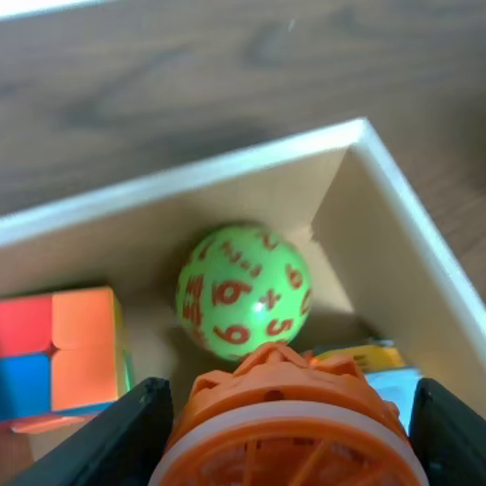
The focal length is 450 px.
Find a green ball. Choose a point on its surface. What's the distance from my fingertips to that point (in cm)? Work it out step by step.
Where the fingertips would meet: pixel (278, 403), depth ≈ 9.5 cm
Green ball: pixel (245, 291), depth ≈ 19.0 cm
Ahead = object depth - fingertip depth = 19.0 - 9.5 = 9.5 cm
Right of the fingertips ≈ -1.5 cm
Down from the fingertips ≈ -1.5 cm
Straight-line distance = √(ahead² + right² + down²) = √(9.5² + (-1.5)² + (-1.5)²) = 9.7 cm
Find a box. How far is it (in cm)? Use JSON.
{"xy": [314, 183], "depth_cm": 22.1}
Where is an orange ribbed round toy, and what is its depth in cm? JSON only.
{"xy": [287, 427], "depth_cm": 7.4}
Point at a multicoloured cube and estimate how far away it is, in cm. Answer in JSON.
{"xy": [56, 363], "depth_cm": 17.6}
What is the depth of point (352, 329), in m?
0.26
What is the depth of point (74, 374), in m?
0.17
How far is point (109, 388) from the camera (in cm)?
17.6
